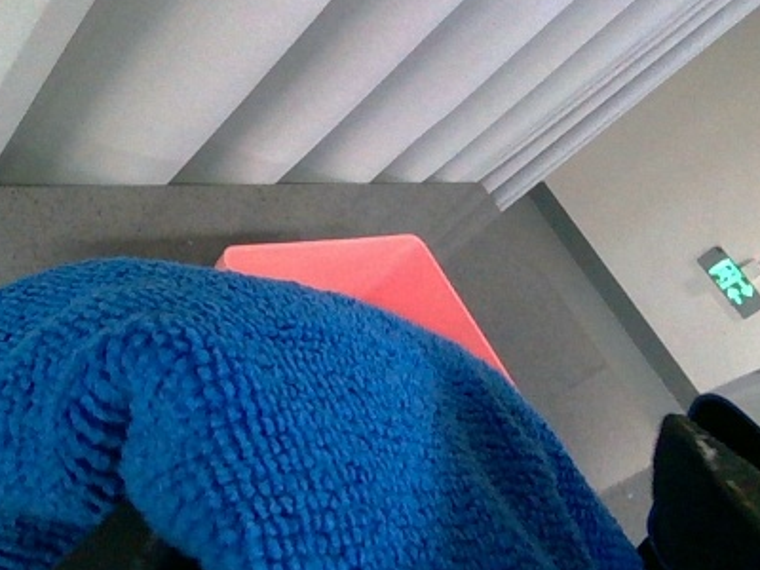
**Question:** From this vantage point, how far off is the towel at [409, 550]? Write numbers in words.
**Answer:** Eight centimetres

